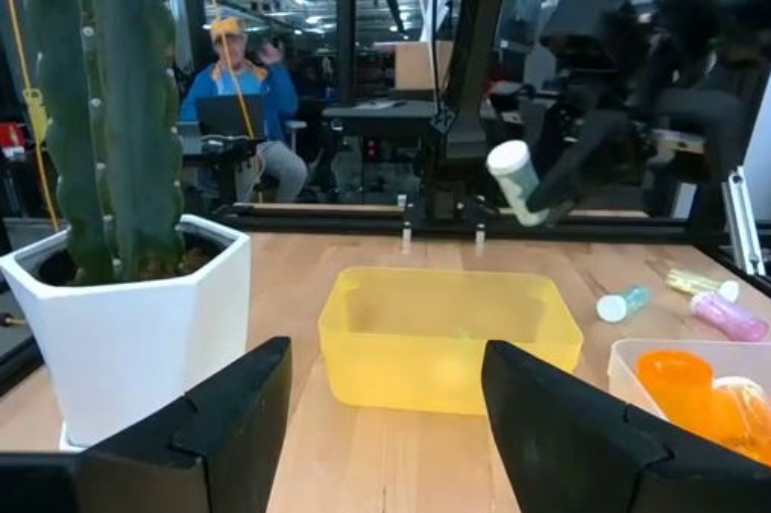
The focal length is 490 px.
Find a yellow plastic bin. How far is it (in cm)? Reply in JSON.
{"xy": [409, 319], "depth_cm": 47.4}
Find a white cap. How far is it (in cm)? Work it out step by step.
Position in the image: (510, 154)
Endpoints: (488, 167), (528, 148)
Size in pixels = sqrt((528 - 488)^2 + (167 - 148)^2) = 44 px
Physical size ≈ 3.0 cm
Distance from the camera = focal length * physical size / size in pixels = 490 * 3.0 / 44 = 33.4 cm
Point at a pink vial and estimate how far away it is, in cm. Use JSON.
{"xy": [723, 313], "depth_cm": 46.6}
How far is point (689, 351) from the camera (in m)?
0.328
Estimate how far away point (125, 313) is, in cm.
25.9
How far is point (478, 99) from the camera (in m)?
0.627
